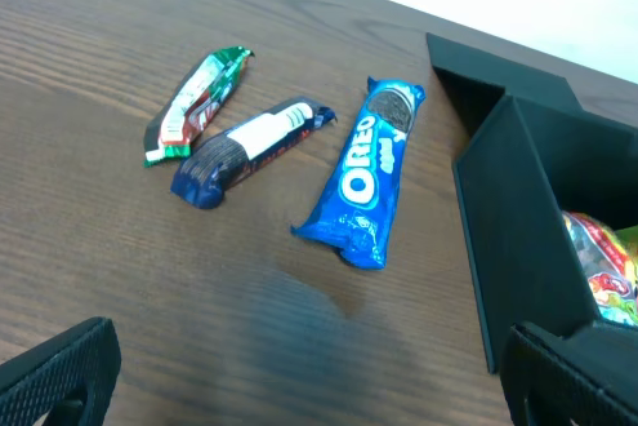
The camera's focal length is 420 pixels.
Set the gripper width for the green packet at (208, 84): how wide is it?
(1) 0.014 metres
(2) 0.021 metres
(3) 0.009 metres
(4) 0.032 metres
4
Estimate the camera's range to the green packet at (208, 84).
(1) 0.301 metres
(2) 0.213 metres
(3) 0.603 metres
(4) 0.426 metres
1
